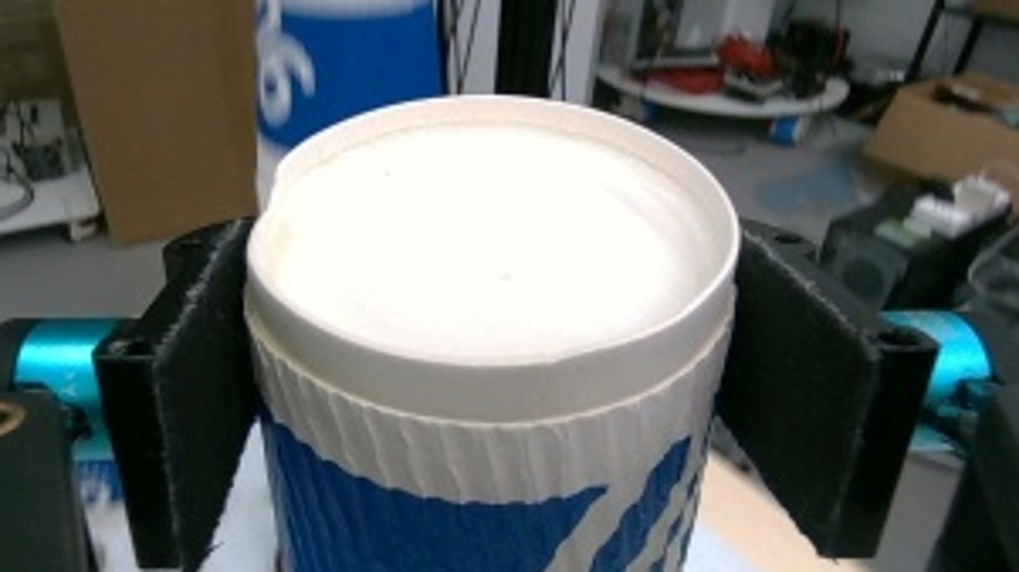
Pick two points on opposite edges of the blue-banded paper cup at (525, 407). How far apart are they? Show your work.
Real span ~ 5.5 cm
Opposite edges: (265, 407), (712, 407)
Apparent span = 712 - 265 = 447 px
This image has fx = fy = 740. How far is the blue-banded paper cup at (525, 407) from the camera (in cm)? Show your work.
Distance = focal length * real span / apparent span = 740 * 5.5 / 447 = 9.1 cm
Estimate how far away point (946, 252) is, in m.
1.364
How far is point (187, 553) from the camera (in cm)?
8.5
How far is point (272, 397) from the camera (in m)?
0.090
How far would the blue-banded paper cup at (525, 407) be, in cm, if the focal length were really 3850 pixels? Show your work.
Distance = focal length * real span / apparent span = 3850 * 5.5 / 447 = 47.4 cm
